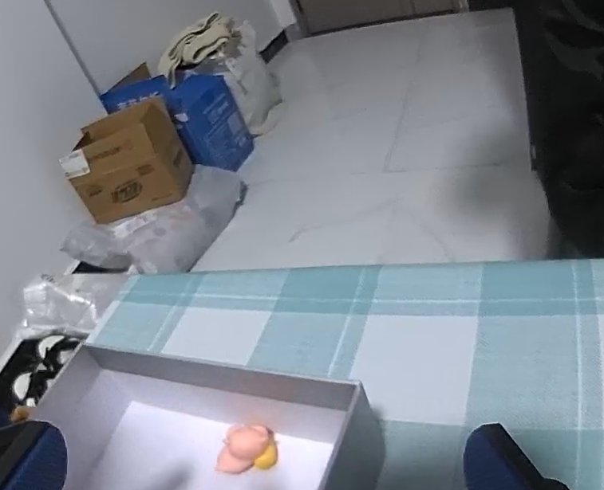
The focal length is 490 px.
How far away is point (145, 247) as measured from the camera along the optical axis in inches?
42.32

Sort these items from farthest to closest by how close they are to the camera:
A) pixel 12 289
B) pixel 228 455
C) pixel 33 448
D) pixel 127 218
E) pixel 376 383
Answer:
1. pixel 127 218
2. pixel 12 289
3. pixel 376 383
4. pixel 228 455
5. pixel 33 448

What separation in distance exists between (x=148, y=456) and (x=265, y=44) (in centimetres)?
227.1

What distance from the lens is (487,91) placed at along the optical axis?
1399mm

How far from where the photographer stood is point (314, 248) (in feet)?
3.511

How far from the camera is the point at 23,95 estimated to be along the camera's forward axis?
3.470ft

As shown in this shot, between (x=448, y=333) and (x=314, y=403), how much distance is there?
0.100 metres

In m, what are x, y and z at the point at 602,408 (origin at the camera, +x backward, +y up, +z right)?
(-0.202, -0.077, 0.151)

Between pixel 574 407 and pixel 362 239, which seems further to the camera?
pixel 362 239

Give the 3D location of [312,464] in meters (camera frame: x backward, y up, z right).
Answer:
(-0.234, -0.112, 0.006)

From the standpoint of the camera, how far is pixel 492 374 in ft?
0.796

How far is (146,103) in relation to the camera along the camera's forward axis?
3.811 feet

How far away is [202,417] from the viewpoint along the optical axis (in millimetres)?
277

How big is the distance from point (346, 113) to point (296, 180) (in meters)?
0.380

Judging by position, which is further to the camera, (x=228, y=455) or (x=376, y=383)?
(x=376, y=383)

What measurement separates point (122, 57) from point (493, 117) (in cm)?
111.1

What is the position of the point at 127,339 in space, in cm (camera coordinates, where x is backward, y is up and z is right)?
(-36.1, -7.2, -13.5)

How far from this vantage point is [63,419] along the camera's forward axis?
0.254 metres

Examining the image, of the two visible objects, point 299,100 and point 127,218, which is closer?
point 127,218

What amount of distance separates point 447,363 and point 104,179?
3.431 ft

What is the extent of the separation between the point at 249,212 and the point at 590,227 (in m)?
0.948

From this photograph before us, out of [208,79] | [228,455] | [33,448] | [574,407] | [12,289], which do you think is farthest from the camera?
[208,79]

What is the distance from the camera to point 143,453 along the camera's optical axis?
0.270 meters
